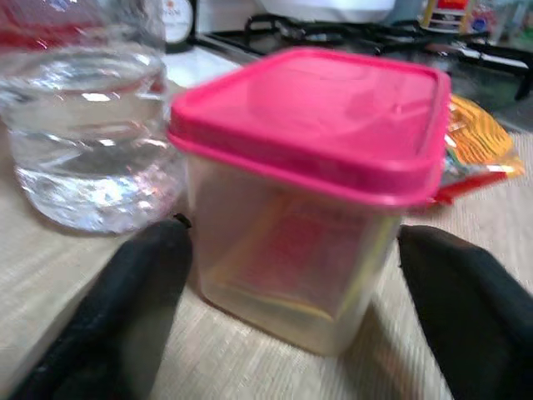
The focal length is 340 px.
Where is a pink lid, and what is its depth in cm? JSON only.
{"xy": [312, 187], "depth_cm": 7.1}
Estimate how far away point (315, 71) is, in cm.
12.6
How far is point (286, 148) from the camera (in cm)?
7.1
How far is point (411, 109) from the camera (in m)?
0.097
